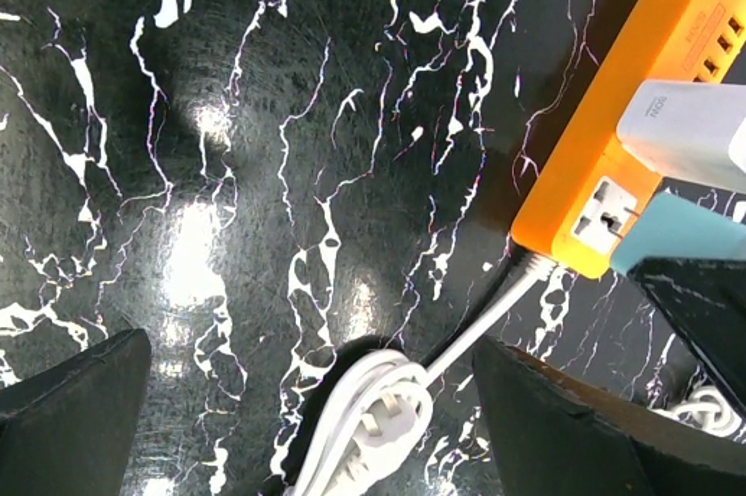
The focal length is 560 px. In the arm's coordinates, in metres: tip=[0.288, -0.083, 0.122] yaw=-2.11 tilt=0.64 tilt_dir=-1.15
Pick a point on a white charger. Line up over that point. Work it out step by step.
White charger: at (709, 139)
Going straight down, the gripper lands at: (214, 234)
Gap right in the picture ≈ 0.190 m
Gap up in the picture ≈ 0.044 m
Picture right, in the arm's axes = (cos(yaw), sin(yaw)) = (cos(-2.11), sin(-2.11)) = (-0.513, -0.858)
Picture up, in the arm's axes = (-sin(yaw), cos(yaw)) = (0.858, -0.513)
Move = gap right · picture right + gap up · picture up = 0.190 · (-0.513, -0.858) + 0.044 · (0.858, -0.513) = (-0.060, -0.186) m
Target = tip + move = (0.288, -0.083) + (-0.060, -0.186) = (0.228, -0.269) m
Distance to move = √((-0.060)² + (-0.186)²) = 0.195 m
Lined up before the move (within 0.02 m)? 0.195 ≥ 0.02, so no
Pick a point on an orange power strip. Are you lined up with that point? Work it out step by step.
Orange power strip: at (637, 82)
Going straight down, the gripper lands at: (214, 234)
Gap right in the picture ≈ 0.203 m
Gap up in the picture ≈ 0.064 m
Picture right, in the arm's axes = (cos(yaw), sin(yaw)) = (cos(-2.11), sin(-2.11)) = (-0.513, -0.858)
Picture up, in the arm's axes = (-sin(yaw), cos(yaw)) = (0.858, -0.513)
Move = gap right · picture right + gap up · picture up = 0.203 · (-0.513, -0.858) + 0.064 · (0.858, -0.513) = (-0.049, -0.207) m
Target = tip + move = (0.288, -0.083) + (-0.049, -0.207) = (0.239, -0.290) m
Distance to move = √((-0.049)² + (-0.207)²) = 0.213 m
Lined up (within 0.02 m)? 0.213 ≥ 0.02, so no
